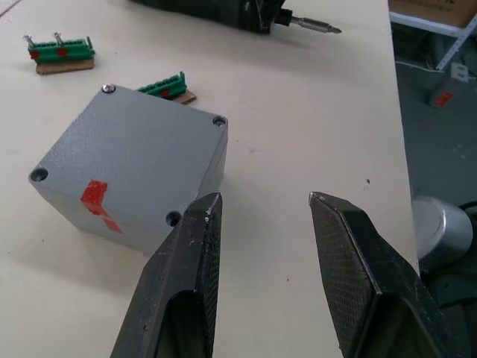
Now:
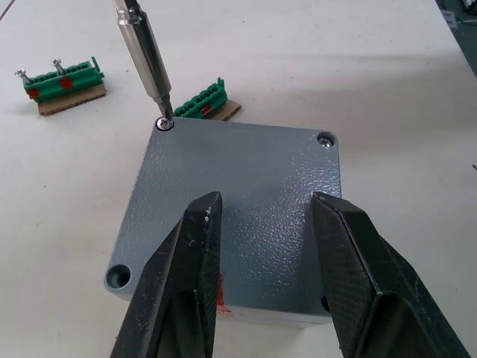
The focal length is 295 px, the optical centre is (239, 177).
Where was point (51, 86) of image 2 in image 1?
[49, 52]
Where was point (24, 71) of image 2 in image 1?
[30, 37]
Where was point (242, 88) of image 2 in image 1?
[203, 84]
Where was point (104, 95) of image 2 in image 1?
[92, 68]
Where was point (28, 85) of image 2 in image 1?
[32, 48]
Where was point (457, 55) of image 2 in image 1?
[393, 93]
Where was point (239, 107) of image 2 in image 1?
[194, 97]
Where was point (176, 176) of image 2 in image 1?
[103, 122]
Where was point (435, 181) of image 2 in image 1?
[332, 184]
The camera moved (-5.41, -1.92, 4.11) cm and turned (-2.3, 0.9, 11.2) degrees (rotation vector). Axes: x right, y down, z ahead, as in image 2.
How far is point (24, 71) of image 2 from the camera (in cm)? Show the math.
Same point in image 1: (30, 37)
Lens distortion: too large to triangulate
Estimated depth ≈ 18.3 cm
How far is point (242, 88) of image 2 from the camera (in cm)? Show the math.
Same point in image 1: (203, 84)
Lens distortion: small
Corrected for the turn = (203, 84) rotated by (2.3, -0.9, -11.2) degrees = (179, 80)
Parallax in x = 179 − 242 = -63 px
Pixels from centre = 179 − 239 = -60 px
Depth = (focal length × move right − pixels from centre × move ahead) / parallax = (295 × (-5.41) − (-60) × 4.11) / (-63) = (-1595.95 − (-246.6)) / (-63) = -1349.35 / (-63) = 21.4 cm
